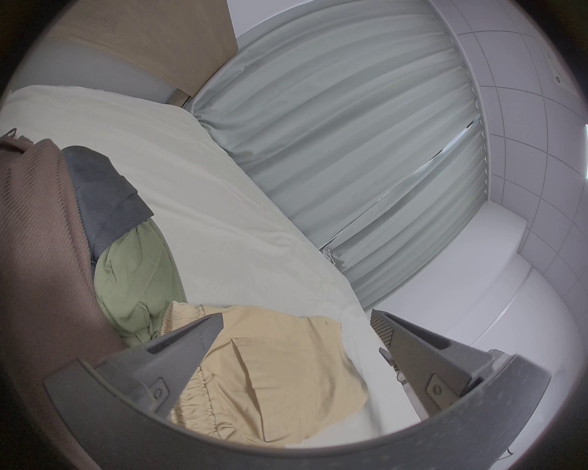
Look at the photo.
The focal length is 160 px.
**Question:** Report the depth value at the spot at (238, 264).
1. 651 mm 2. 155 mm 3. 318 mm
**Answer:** 3. 318 mm

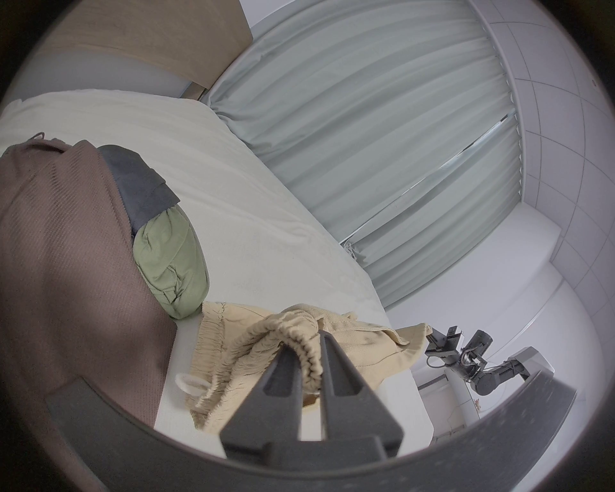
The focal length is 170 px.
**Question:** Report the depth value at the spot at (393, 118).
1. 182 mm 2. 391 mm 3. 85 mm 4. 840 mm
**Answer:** 4. 840 mm

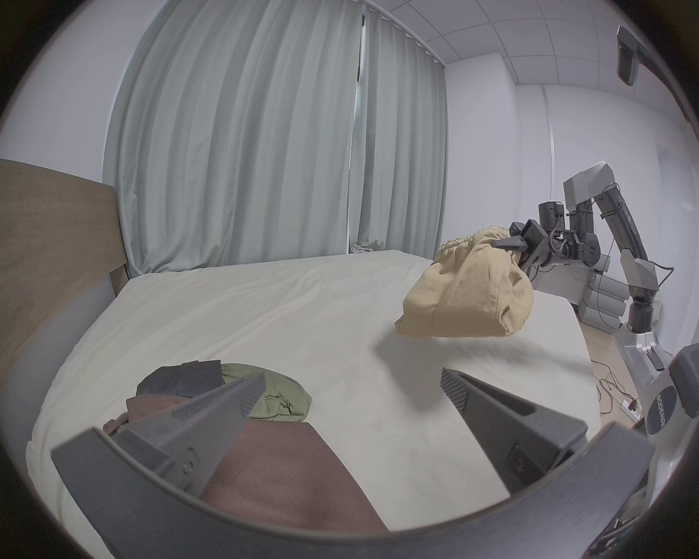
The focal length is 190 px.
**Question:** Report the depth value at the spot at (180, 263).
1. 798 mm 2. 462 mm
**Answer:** 1. 798 mm

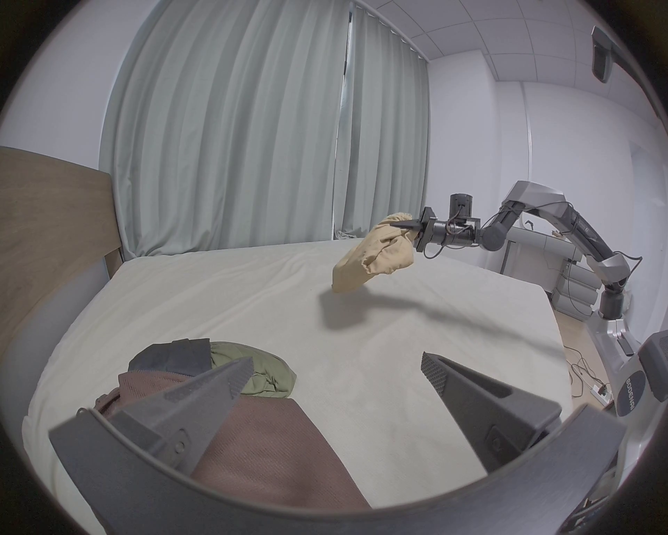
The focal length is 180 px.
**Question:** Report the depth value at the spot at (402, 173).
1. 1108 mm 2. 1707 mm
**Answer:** 2. 1707 mm

